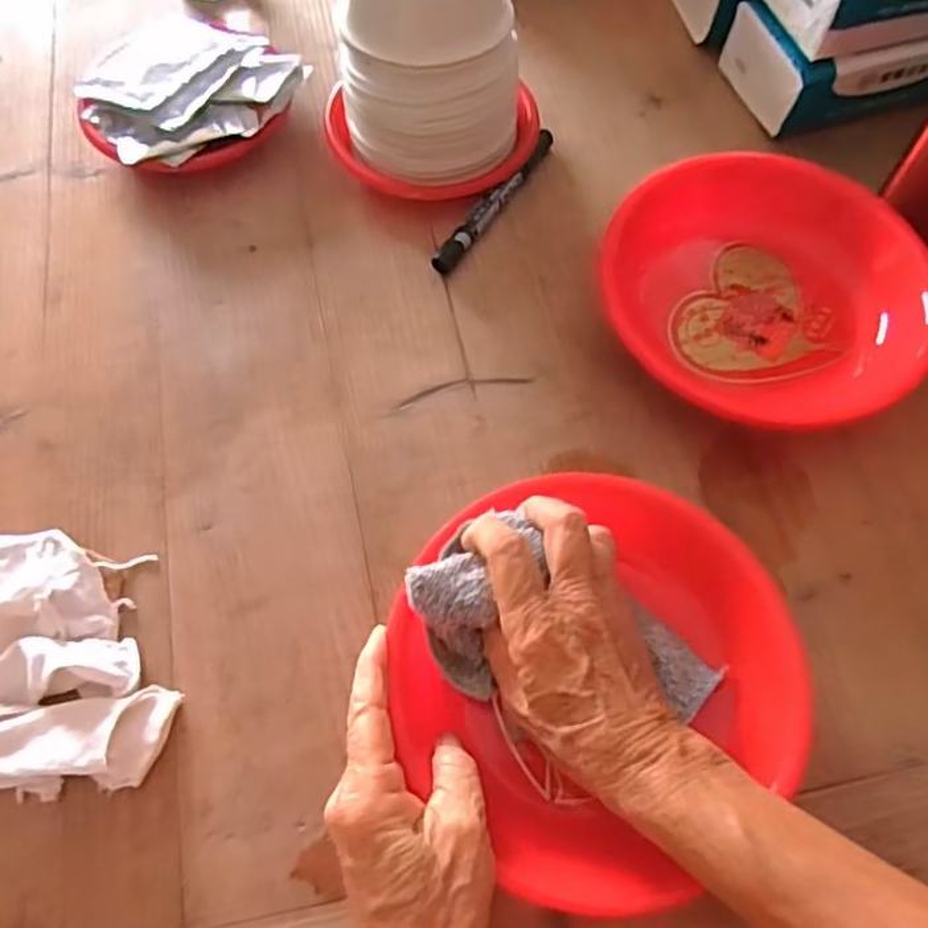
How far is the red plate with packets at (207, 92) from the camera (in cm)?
53.4
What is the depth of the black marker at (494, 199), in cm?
51.4
